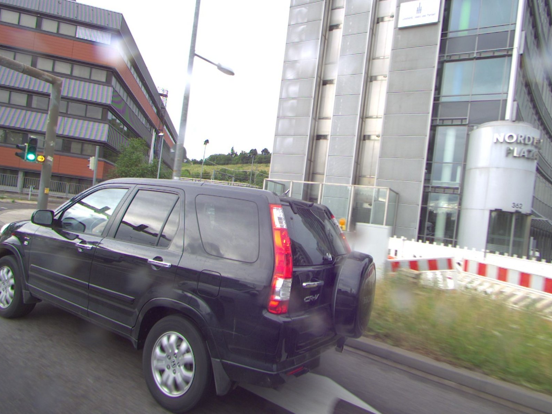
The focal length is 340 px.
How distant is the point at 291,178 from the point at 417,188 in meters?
7.44

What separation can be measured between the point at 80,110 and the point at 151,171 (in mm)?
13241

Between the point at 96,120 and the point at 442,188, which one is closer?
the point at 442,188

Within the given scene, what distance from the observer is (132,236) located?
2.91m

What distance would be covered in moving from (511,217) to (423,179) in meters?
5.15

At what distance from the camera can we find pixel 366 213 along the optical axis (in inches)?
787

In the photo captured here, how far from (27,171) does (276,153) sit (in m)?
30.0

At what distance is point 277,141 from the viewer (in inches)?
865

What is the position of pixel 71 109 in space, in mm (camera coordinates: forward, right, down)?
(42212, -24436, -11217)

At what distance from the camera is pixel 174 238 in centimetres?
314

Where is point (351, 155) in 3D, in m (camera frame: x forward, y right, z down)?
(19.41, 4.35, -2.82)

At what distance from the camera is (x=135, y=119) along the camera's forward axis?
49852 millimetres

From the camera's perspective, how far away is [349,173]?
19406mm

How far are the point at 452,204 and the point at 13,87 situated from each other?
140 ft

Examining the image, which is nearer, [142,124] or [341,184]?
[341,184]

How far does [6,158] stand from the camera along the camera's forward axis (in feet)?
120

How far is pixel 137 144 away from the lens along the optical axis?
38613 mm

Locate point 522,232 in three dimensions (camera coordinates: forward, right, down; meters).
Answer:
(16.58, 12.40, 1.20)

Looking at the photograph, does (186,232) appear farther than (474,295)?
No

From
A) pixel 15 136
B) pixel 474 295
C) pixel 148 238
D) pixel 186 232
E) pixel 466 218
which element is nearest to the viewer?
pixel 186 232

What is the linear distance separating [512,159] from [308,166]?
10.6 meters

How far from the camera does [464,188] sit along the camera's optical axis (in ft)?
56.3

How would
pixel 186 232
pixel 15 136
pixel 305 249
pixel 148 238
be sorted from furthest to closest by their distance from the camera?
pixel 15 136 → pixel 148 238 → pixel 186 232 → pixel 305 249
